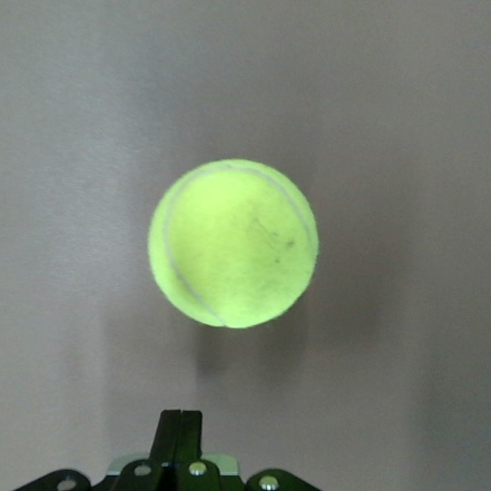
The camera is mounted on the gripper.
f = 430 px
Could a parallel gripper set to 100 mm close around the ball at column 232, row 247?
yes
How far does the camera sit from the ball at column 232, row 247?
~15.3 cm
